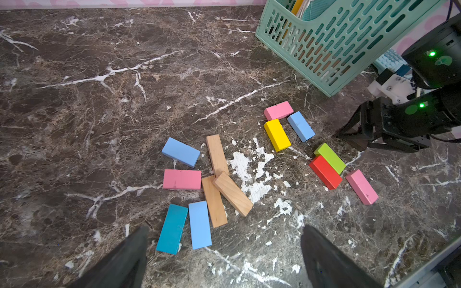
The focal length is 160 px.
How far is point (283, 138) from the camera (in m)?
0.327
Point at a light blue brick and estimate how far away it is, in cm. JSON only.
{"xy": [199, 224], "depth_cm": 24.7}
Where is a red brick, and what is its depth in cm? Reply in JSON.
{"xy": [324, 172], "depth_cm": 31.7}
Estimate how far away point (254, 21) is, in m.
0.471
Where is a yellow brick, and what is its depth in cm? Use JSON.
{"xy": [276, 134], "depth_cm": 32.7}
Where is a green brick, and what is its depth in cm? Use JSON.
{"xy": [329, 158], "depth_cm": 33.1}
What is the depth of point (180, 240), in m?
0.248
